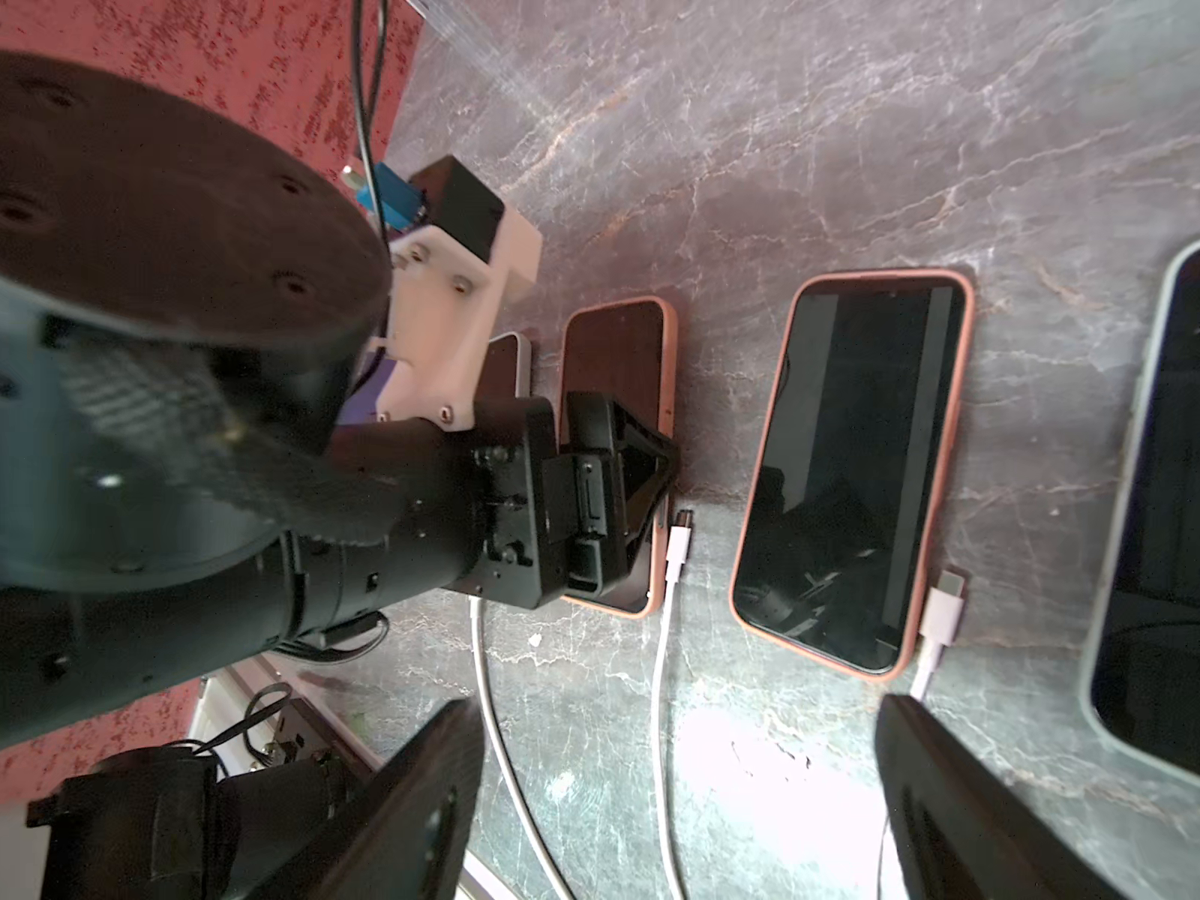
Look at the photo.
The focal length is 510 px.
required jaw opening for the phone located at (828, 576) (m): 0.074
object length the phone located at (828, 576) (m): 0.152
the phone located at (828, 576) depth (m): 0.201
